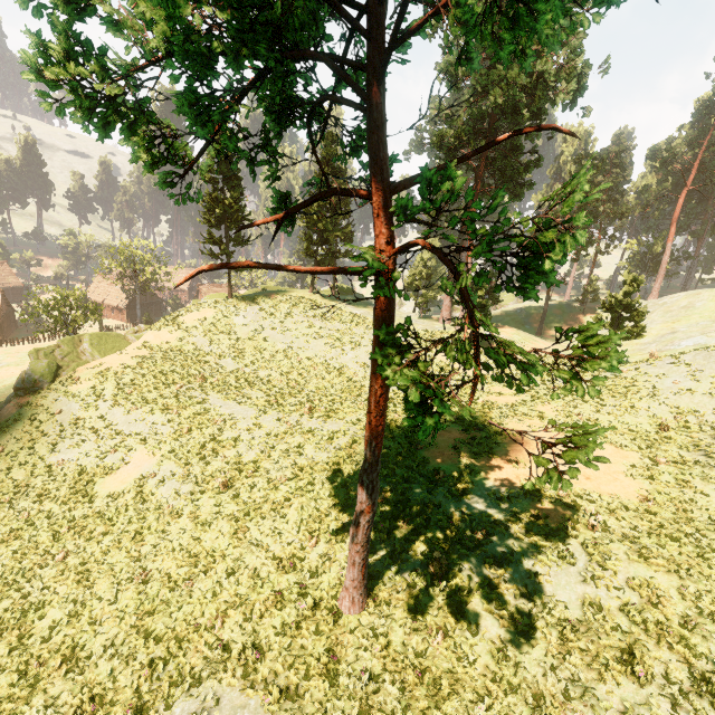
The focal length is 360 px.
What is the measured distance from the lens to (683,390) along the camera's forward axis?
64.5 feet

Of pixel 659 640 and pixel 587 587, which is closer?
pixel 659 640

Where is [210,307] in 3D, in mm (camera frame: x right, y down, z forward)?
(-14396, -4872, 35031)

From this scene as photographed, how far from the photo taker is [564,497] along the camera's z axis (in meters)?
13.9

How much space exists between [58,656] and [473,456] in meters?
16.2

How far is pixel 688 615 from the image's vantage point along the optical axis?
29.6 feet

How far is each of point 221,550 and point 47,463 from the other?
13.1 meters

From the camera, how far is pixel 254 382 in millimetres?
27922

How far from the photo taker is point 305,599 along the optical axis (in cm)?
1142

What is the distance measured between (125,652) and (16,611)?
5668 mm

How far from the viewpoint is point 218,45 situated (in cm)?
475

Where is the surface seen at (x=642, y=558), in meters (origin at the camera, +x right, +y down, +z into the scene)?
(8.39, 5.89, 10.51)

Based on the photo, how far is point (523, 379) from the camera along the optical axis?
4.17 meters

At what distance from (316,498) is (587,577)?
9.58 metres

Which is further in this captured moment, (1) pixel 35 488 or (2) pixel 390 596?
(1) pixel 35 488

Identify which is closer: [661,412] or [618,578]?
[618,578]

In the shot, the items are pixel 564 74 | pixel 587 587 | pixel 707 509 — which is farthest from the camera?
pixel 564 74

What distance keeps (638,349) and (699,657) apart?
40.8 meters

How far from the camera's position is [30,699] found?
9773mm

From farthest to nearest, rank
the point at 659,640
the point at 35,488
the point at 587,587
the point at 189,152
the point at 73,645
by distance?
the point at 35,488 → the point at 73,645 → the point at 587,587 → the point at 659,640 → the point at 189,152

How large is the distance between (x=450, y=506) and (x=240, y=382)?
18955mm

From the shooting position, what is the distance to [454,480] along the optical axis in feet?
49.5

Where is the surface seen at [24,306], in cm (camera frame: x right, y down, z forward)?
(-6349, -968, 6806)
